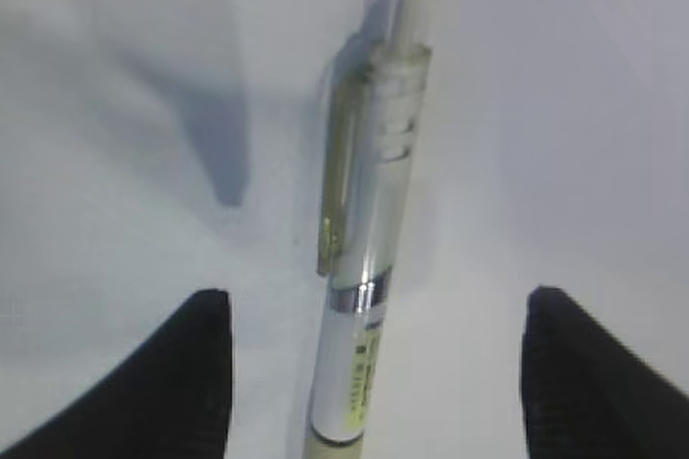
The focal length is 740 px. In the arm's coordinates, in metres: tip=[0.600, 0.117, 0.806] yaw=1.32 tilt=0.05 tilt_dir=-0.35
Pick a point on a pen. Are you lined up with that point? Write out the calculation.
Pen: pixel (374, 103)
Spot straight below the gripper: (377, 277)
Error right in the image ≈ 0.000 m
Error up in the image ≈ 0.034 m
Image right, in the arm's axes = (cos(yaw), sin(yaw)) = (cos(1.32), sin(1.32)) = (0.248, 0.969)
Image up, in the arm's axes = (-sin(yaw), cos(yaw)) = (-0.969, 0.248)
Move = error right × image right + error up × image up = 0.000 × (0.248, 0.969) + 0.034 × (-0.969, 0.248) = (-0.033, 0.008) m
Goal = tip + move = (0.600, 0.117) + (-0.033, 0.008) = (0.567, 0.125) m
Distance to move = √((-0.033)² + 0.008²) = 0.034 m
Lined up (within 0.02 m)? 0.034 ≥ 0.02, so no
